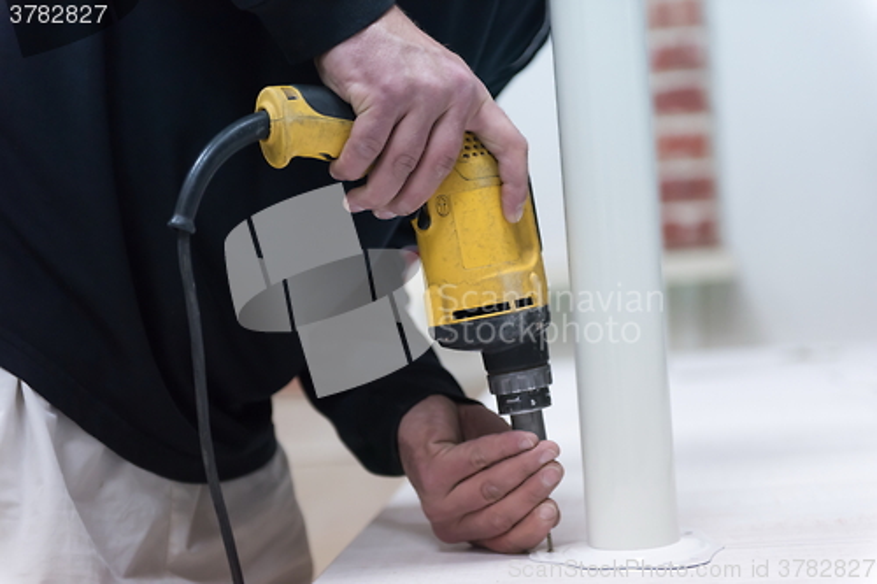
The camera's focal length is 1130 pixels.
sensor-to-spot at x=35, y=44 distance (centimetres) ... 90.1
3D distance between the yellow power drill at x=449, y=251 and the white pipe base at x=635, y=558 (centimetres) ... 26.3
depth at the spot at x=627, y=199 (centimetres) ... 81.9
